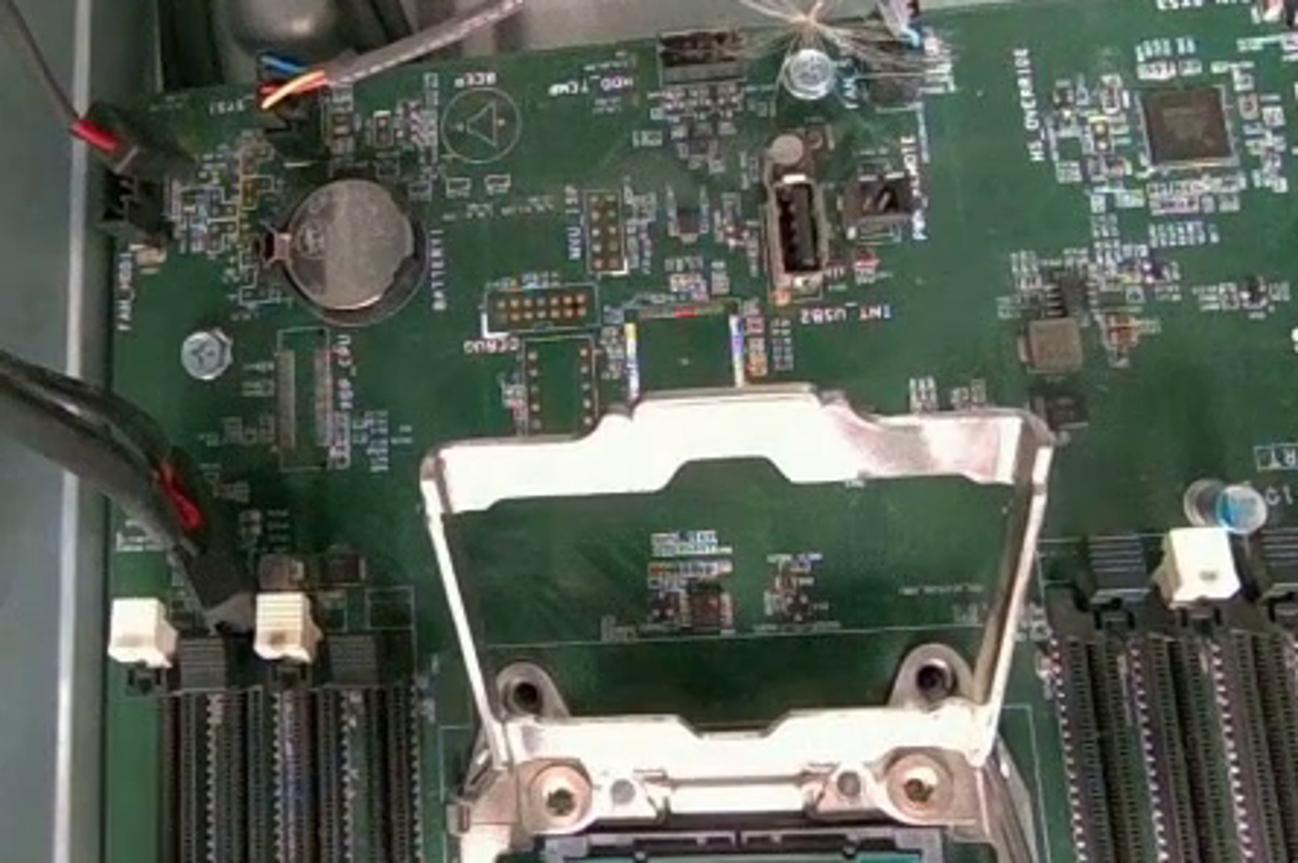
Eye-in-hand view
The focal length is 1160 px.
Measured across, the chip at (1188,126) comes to 11 millimetres.
